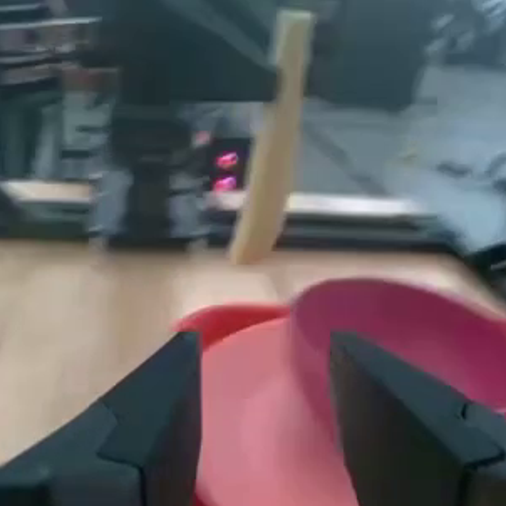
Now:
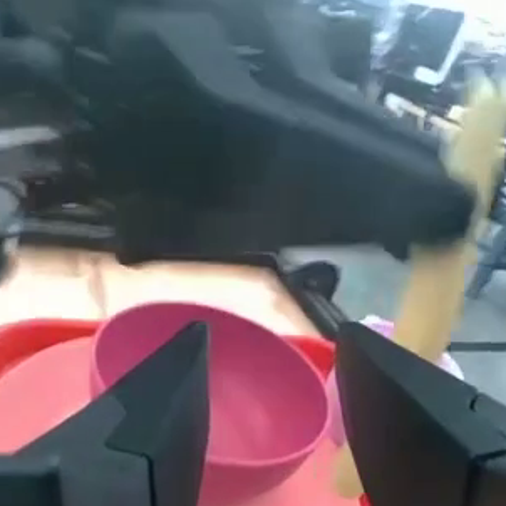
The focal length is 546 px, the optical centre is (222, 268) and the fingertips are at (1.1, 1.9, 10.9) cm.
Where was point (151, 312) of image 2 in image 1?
[339, 284]
